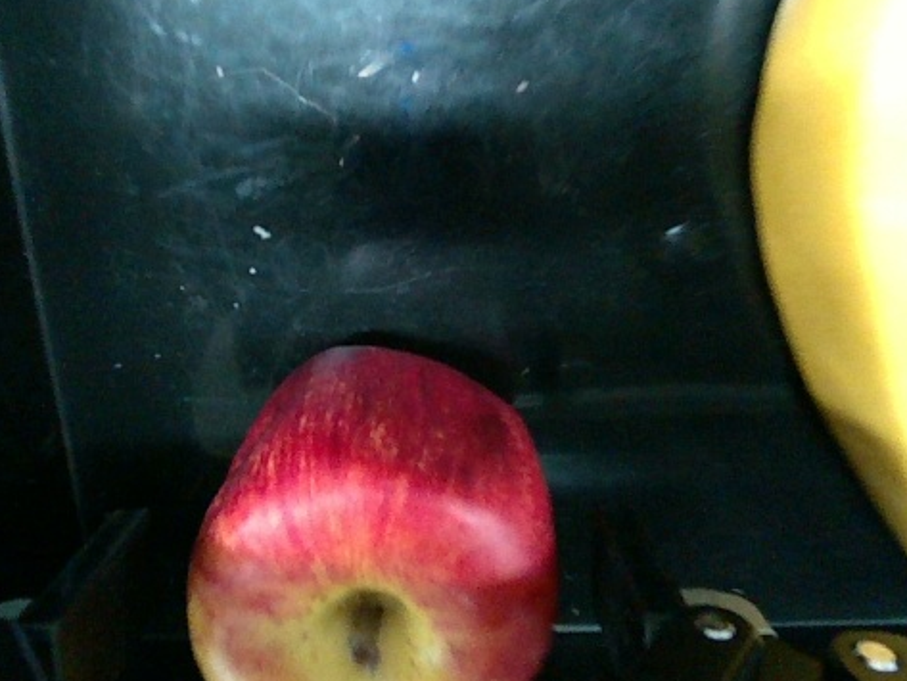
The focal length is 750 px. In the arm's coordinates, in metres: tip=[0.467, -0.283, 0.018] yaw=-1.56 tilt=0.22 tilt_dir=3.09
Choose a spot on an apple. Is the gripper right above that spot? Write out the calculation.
Apple: pixel (372, 532)
Going straight down, the gripper lands at: (377, 523)
Offset right in the picture ~ 0.003 m
Offset up in the picture ~ 0.028 m
Picture right, in the arm's axes = (cos(yaw), sin(yaw)) = (cos(-1.56), sin(-1.56)) = (0.011, -1.000)
Picture up, in the arm's axes = (-sin(yaw), cos(yaw)) = (1.000, 0.011)
Move = offset right * picture right + offset up * picture up = 0.003 * (0.011, -1.000) + 0.028 * (1.000, 0.011) = (0.028, -0.003) m
Target = tip + move = (0.467, -0.283) + (0.028, -0.003) = (0.495, -0.286) m
Length of the move = sqrt(0.028**2 + (-0.003)**2) = 0.028 m
Lined up (within 0.02 m)? 0.028 >= 0.02, so no
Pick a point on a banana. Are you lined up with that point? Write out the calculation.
Banana: pixel (896, 256)
Going straight down, the gripper lands at: (377, 523)
Offset right in the picture ~ 0.098 m
Offset up in the picture ~ 0.064 m
Picture right, in the arm's axes = (cos(yaw), sin(yaw)) = (cos(-1.56), sin(-1.56)) = (0.011, -1.000)
Picture up, in the arm's axes = (-sin(yaw), cos(yaw)) = (1.000, 0.011)
Move = offset right * picture right + offset up * picture up = 0.098 * (0.011, -1.000) + 0.064 * (1.000, 0.011) = (0.065, -0.097) m
Target = tip + move = (0.467, -0.283) + (0.065, -0.097) = (0.532, -0.380) m
Length of the move = sqrt(0.065**2 + (-0.097)**2) = 0.117 m
Lined up (within 0.02 m)? 0.117 >= 0.02, so no
